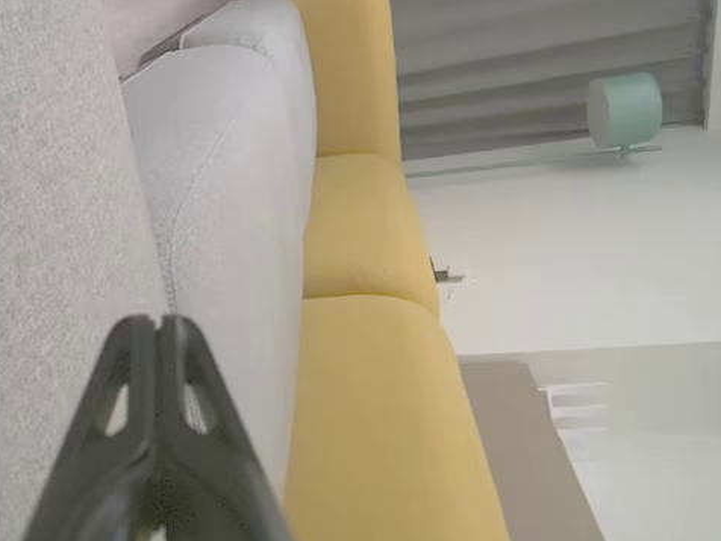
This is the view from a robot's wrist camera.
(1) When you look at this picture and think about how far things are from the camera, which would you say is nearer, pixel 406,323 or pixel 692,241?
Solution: Pixel 406,323.
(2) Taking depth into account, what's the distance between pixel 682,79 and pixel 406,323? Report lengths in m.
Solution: 2.76 m.
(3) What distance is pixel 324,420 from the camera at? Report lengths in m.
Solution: 1.33 m.
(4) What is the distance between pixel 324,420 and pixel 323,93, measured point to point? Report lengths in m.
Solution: 1.79 m.
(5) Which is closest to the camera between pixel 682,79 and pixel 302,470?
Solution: Pixel 302,470.
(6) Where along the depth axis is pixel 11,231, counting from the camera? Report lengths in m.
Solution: 0.23 m.
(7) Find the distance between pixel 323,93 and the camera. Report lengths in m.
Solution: 2.86 m.
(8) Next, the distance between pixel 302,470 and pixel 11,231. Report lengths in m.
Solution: 1.03 m.
